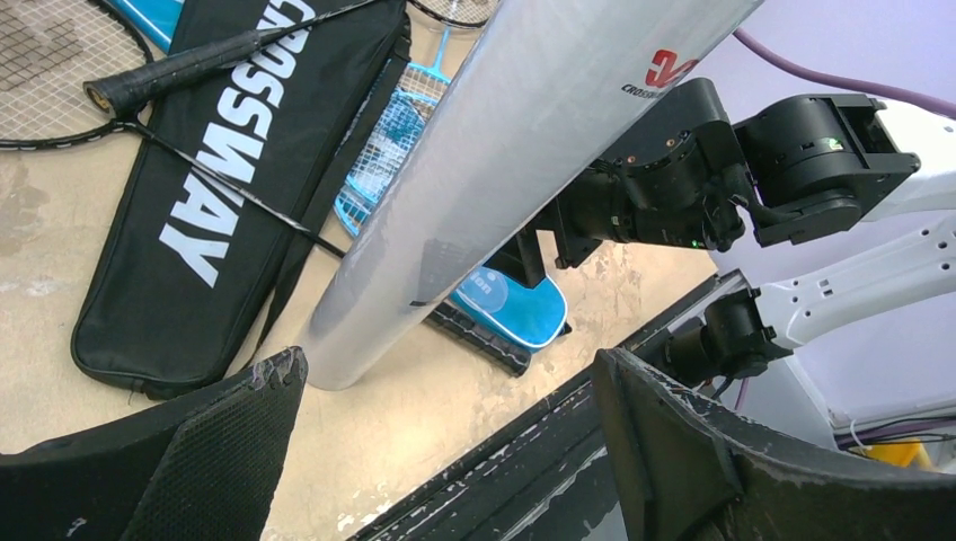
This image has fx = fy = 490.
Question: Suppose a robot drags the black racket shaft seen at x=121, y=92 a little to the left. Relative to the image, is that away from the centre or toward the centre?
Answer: Away from the centre

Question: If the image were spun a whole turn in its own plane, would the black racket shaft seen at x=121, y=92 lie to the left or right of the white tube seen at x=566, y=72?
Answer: Left

